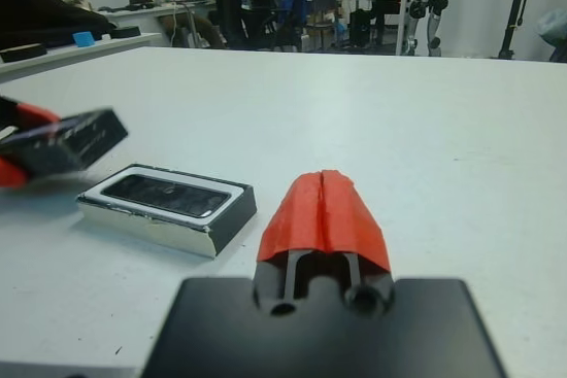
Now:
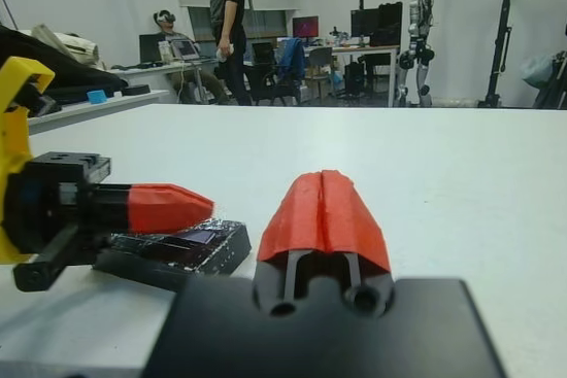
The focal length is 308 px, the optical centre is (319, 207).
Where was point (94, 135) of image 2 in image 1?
[82, 80]
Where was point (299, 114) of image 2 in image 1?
[300, 63]
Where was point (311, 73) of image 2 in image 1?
[314, 20]
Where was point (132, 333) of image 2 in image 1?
[129, 291]
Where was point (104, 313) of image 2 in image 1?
[98, 270]
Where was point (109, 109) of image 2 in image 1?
[97, 53]
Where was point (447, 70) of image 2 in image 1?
[460, 21]
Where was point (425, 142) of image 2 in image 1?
[441, 96]
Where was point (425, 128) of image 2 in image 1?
[440, 80]
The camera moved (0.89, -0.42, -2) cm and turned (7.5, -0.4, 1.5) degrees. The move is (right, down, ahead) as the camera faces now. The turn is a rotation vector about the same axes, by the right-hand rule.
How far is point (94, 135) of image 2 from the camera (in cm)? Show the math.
Same point in image 1: (82, 80)
Lens distortion: small
Corrected for the turn = (82, 80) rotated by (-7.5, 0.4, -1.5) degrees = (93, 131)
Disparity in y = 131 − 135 = -4 px, too small to triangulate
Depth by eye ≈ 59.1 cm
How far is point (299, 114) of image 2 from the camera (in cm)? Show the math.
Same point in image 1: (300, 63)
Lens distortion: small
Corrected for the turn = (300, 63) rotated by (-7.5, 0.4, -1.5) degrees = (300, 110)
Disparity in y = 110 − 114 = -4 px, too small to triangulate
Depth by eye ≈ 65.6 cm
